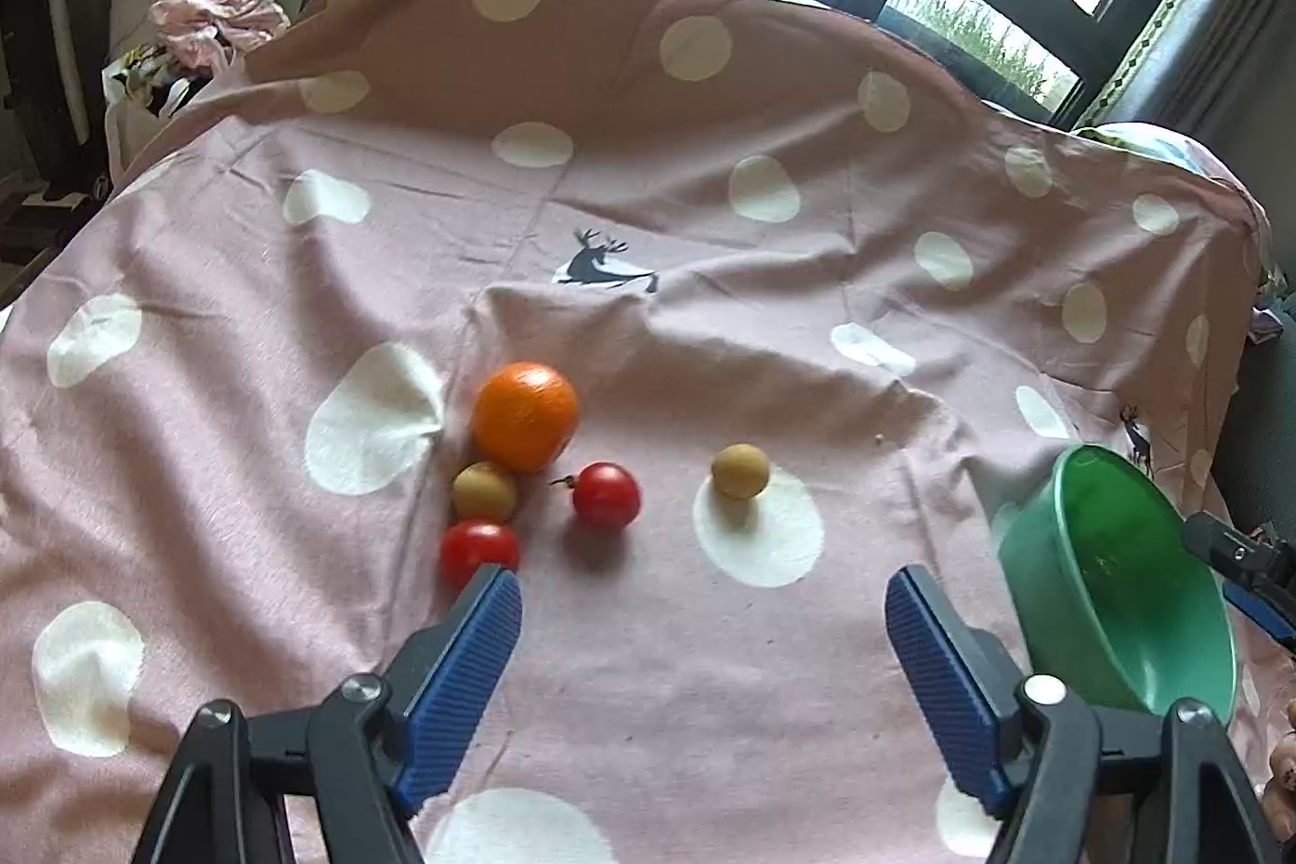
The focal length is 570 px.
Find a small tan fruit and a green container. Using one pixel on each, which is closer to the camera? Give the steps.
Small tan fruit: pixel (741, 468), depth ≈ 26.7 cm
Green container: pixel (1118, 611), depth ≈ 32.2 cm
Depths: 26.7 < 32.2
Closer: small tan fruit
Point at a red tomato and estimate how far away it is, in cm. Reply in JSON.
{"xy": [473, 544], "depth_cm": 18.9}
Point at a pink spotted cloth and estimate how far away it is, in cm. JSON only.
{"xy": [700, 813], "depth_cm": 17.3}
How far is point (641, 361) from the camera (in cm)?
28.2
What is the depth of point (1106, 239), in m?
0.54
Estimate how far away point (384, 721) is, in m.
0.07
